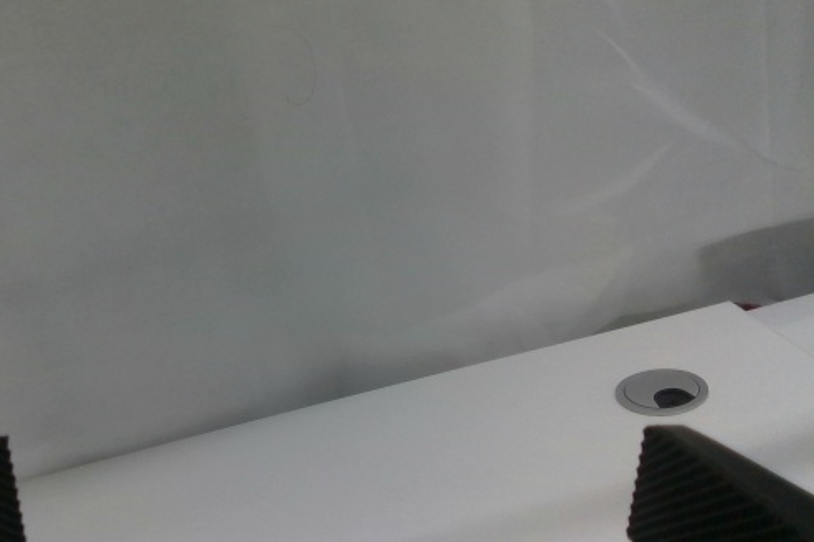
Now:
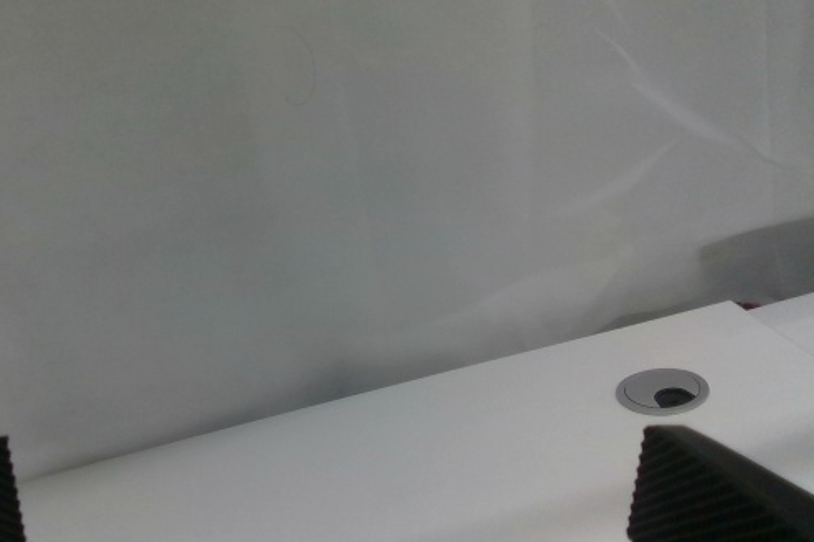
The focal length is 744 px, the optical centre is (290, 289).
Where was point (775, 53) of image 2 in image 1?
[775, 54]
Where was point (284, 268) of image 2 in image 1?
[284, 268]
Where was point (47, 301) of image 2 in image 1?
[46, 301]
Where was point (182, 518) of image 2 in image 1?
[182, 517]
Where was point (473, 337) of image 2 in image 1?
[472, 338]
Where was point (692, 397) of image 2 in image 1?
[692, 397]
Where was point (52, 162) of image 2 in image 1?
[52, 162]
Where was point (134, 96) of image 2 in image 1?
[134, 96]
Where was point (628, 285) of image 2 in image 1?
[627, 285]
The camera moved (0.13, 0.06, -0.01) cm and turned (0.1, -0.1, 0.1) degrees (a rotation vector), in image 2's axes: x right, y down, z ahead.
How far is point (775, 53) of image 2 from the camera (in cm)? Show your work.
Same point in image 1: (775, 54)
Lens distortion: small
Without the rotation = (775, 54) rotated by (-0.1, 0.1, -0.1) degrees = (776, 54)
Disparity in x = 776 − 775 = 1 px, too small to triangulate
Depth ≈ 59.7 cm
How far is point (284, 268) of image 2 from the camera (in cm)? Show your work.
Same point in image 1: (284, 268)
Lens distortion: small
Without the rotation = (284, 268) rotated by (-0.1, 0.1, -0.1) degrees = (285, 269)
Disparity in x = 285 − 284 = 1 px, too small to triangulate
Depth ≈ 59.7 cm
